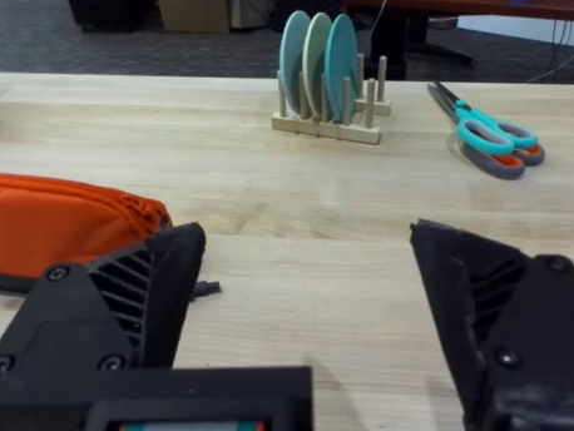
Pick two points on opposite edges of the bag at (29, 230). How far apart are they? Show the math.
Actual span ~ 7.5 cm
Opposite edges: (23, 276), (37, 175)
Apparent span = sqrt((37 - 23)**2 + (276 - 175)**2) = 102 px
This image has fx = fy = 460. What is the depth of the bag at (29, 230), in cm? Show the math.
Distance = focal length * actual span / apparent span = 460 * 7.5 / 102 = 33.8 cm
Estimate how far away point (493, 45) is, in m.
2.918
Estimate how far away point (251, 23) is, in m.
3.199
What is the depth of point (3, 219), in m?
0.322
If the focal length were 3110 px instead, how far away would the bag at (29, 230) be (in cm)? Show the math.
Distance = focal length * actual span / apparent span = 3110 * 7.5 / 102 = 228.7 cm
